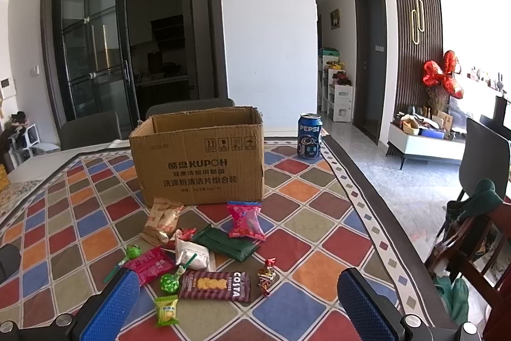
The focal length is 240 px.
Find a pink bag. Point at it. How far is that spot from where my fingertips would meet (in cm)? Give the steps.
Where the fingertips would meet: pixel (240, 263), depth ≈ 12.9 cm
Pink bag: pixel (245, 221), depth ≈ 36.7 cm
Ahead = object depth - fingertip depth = 36.7 - 12.9 = 23.8 cm
Right of the fingertips ≈ 0.9 cm
Down from the fingertips ≈ 0.1 cm
Total distance = √(ahead² + right² + down²) = √(23.8² + 0.9² + 0.1²) = 23.8 cm
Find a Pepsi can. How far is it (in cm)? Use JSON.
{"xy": [309, 135], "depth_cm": 56.5}
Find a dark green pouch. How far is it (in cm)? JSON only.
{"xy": [226, 241], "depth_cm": 34.7}
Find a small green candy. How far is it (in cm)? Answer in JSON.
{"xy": [166, 311], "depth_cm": 24.9}
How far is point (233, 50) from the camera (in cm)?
131.9
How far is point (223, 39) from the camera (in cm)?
127.5
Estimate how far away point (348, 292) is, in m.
0.093
